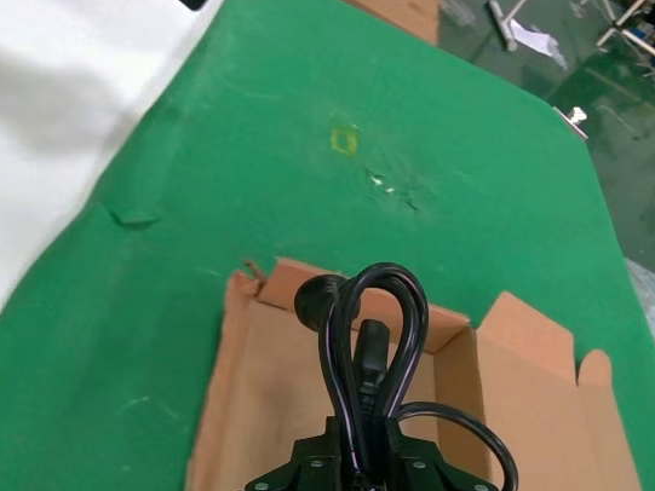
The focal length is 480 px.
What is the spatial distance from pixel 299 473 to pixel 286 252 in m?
0.32

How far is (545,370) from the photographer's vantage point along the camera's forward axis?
451 millimetres

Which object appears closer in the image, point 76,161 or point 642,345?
point 76,161

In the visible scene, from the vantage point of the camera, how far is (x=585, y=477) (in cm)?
41.2

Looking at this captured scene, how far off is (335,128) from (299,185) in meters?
0.11

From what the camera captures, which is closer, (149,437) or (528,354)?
(149,437)

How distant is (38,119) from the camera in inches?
15.80

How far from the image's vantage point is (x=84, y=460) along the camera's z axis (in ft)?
0.92

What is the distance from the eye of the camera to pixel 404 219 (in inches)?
20.32

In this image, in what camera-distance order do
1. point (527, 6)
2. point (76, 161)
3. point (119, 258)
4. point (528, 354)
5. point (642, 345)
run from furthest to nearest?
1. point (527, 6)
2. point (642, 345)
3. point (528, 354)
4. point (76, 161)
5. point (119, 258)

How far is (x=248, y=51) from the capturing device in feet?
1.82

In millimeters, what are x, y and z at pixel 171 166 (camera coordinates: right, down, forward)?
(-132, -67, 404)

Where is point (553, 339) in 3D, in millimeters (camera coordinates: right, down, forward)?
(225, 93, 466)

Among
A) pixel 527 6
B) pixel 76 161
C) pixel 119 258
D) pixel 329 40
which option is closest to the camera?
pixel 119 258

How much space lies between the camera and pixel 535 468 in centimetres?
37.1

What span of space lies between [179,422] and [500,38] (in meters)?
3.33

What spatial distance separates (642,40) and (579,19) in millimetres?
536

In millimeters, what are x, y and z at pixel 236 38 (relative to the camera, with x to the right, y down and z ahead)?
(-104, -237, 549)

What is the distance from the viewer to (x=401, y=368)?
0.16 m

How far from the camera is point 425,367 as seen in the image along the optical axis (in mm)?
419

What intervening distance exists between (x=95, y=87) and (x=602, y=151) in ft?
9.89

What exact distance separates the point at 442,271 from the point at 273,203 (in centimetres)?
19.0

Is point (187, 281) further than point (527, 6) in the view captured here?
No
